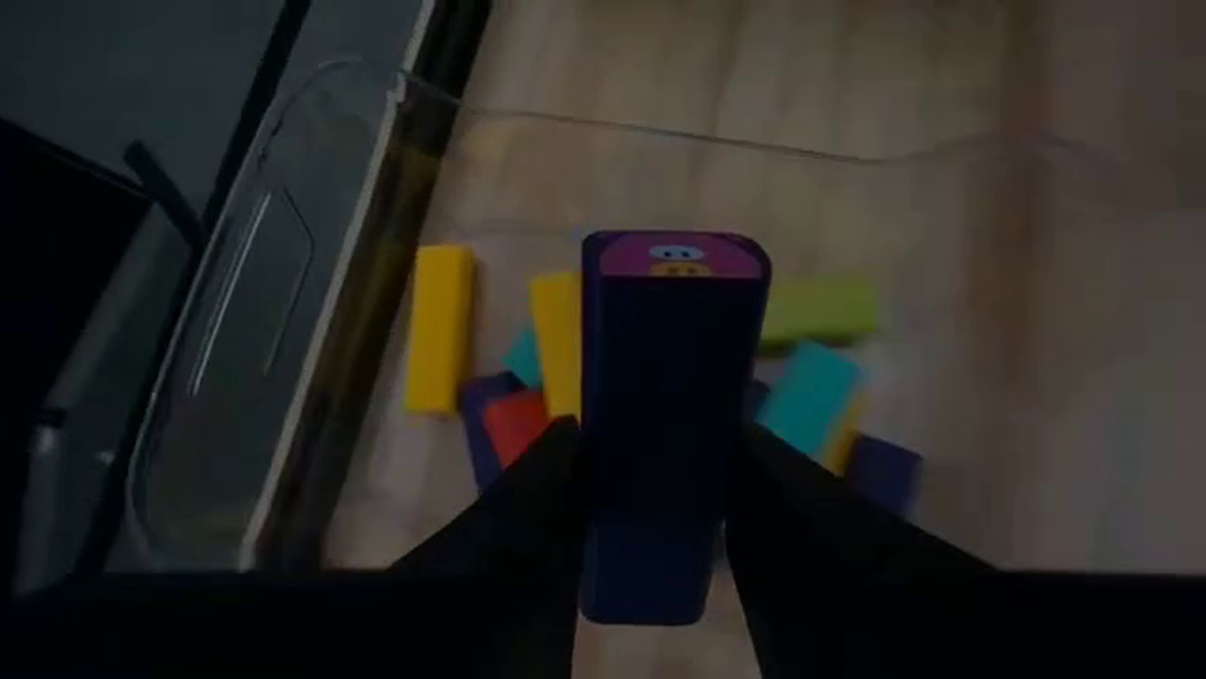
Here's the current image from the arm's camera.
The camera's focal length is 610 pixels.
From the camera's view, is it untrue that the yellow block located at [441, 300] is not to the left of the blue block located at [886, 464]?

Yes.

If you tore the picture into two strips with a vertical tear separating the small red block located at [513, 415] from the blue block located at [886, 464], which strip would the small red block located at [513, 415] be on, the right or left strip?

Left.

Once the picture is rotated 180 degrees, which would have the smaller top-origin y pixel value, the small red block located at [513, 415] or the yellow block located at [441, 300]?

The small red block.

